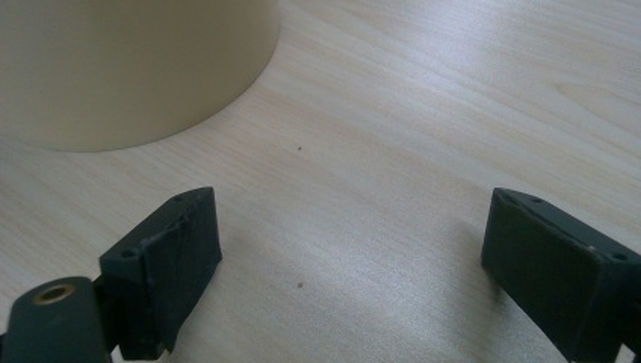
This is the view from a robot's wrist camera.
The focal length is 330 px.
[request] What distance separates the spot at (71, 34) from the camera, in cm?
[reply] 8.7
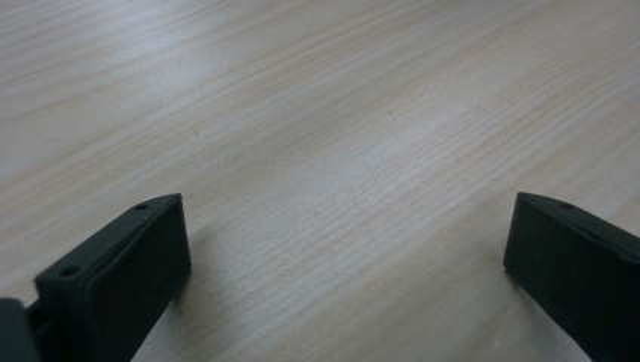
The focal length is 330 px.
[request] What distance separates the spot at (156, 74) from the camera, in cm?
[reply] 12.9
